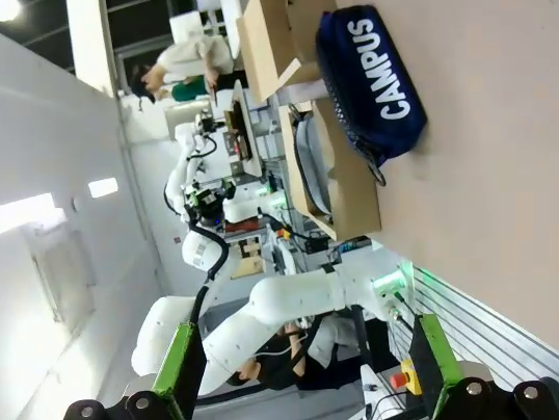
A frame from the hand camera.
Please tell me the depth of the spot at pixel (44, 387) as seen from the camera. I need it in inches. 79.1
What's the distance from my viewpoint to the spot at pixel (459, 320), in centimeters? 69.1
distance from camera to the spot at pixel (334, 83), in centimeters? 45.4
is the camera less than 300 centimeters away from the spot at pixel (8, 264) yes
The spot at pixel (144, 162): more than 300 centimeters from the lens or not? yes
